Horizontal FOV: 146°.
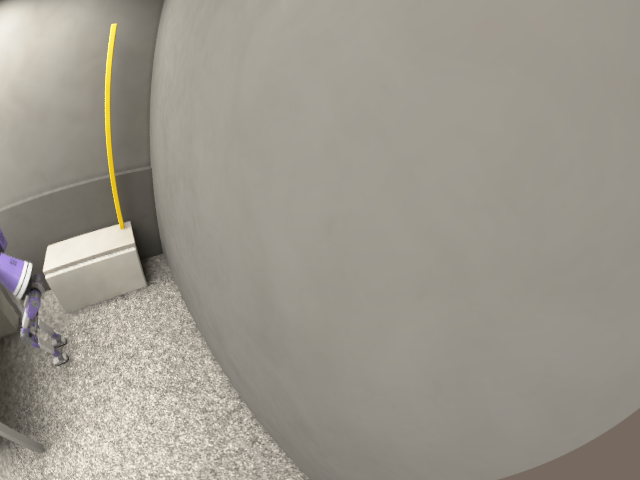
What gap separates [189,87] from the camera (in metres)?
0.79

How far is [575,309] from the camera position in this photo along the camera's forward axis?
162mm

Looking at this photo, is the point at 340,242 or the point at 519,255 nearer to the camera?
the point at 519,255

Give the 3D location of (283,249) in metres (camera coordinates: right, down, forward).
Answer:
(-0.078, 0.020, 0.535)

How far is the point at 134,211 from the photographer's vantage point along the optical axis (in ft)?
6.71

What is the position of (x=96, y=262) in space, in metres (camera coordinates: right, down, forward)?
(-1.955, 0.197, 1.579)

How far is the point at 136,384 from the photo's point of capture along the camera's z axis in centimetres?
133.7

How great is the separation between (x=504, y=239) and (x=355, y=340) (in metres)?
0.32

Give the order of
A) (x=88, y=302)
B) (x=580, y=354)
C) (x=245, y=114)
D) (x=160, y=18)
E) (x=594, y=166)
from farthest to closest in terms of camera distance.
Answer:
1. (x=88, y=302)
2. (x=160, y=18)
3. (x=245, y=114)
4. (x=580, y=354)
5. (x=594, y=166)

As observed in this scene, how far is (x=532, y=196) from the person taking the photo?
186mm

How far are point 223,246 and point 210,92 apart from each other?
20.28 inches

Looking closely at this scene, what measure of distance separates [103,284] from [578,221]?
2797mm

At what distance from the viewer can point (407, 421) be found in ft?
1.27

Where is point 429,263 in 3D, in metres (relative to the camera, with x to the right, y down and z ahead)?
(0.139, 0.030, 0.297)

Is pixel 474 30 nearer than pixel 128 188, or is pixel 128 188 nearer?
pixel 474 30

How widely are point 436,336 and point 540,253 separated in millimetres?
183

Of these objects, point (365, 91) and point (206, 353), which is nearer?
point (365, 91)

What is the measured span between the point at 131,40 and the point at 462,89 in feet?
8.13

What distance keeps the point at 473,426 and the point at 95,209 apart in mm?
2849

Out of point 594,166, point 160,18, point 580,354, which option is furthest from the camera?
point 160,18

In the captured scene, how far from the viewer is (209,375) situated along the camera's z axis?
162.8 centimetres

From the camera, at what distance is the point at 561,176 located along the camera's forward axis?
0.16 metres

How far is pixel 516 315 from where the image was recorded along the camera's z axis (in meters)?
0.22
